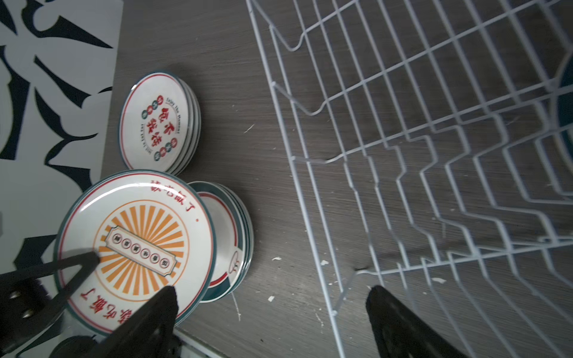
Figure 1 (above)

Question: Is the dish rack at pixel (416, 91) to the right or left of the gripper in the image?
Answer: Right.

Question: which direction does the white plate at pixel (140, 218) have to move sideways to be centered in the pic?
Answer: Right.

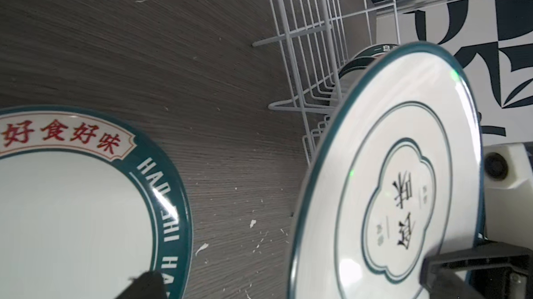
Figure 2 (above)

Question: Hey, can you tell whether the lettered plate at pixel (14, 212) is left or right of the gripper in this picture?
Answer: Left.

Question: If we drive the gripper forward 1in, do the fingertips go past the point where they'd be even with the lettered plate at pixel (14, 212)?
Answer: No.

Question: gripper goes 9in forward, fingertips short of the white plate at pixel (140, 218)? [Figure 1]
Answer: No.

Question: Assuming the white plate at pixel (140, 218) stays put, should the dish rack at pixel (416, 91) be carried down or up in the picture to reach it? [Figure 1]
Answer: Down.

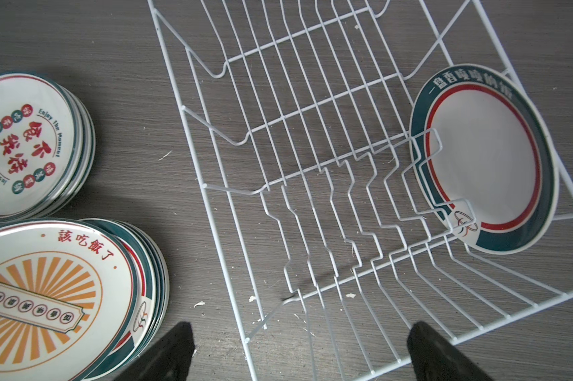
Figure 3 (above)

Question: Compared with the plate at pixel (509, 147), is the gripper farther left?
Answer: Yes.

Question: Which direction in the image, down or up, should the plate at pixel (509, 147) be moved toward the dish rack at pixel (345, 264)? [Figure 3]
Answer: Down.

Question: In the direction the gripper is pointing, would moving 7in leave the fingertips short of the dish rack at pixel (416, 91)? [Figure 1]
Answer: Yes.

